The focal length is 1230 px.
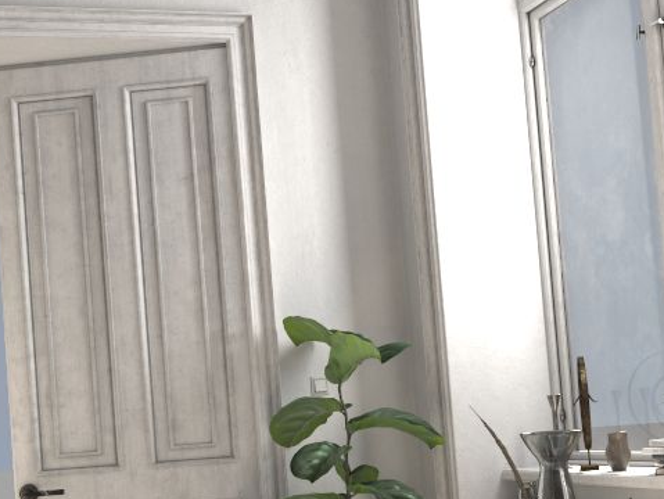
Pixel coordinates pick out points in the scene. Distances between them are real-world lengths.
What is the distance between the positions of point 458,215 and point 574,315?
62 centimetres

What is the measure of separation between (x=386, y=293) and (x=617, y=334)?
3.47 ft

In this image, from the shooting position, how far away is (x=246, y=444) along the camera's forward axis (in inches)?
199

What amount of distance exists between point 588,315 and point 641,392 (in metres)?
0.45

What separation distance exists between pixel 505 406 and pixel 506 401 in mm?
24

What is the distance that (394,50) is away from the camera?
5.42 m

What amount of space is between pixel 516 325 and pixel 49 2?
2313 millimetres

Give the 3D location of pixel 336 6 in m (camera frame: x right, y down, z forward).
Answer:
(0.02, -1.05, 5.46)

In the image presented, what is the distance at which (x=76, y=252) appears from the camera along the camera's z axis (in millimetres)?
5220

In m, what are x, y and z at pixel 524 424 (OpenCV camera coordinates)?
(0.80, 0.72, 5.06)

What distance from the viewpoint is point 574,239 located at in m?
5.03

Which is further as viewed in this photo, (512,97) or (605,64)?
(512,97)

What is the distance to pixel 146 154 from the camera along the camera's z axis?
207 inches

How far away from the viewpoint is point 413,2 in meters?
5.19

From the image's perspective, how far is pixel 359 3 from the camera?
5.50 metres

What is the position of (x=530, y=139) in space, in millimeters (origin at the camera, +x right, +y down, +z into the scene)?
(831, -458, 5259)

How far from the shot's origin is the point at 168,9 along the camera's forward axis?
5198mm

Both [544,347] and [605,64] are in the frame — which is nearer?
[605,64]

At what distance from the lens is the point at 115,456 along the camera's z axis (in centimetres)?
510

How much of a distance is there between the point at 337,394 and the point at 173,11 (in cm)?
173
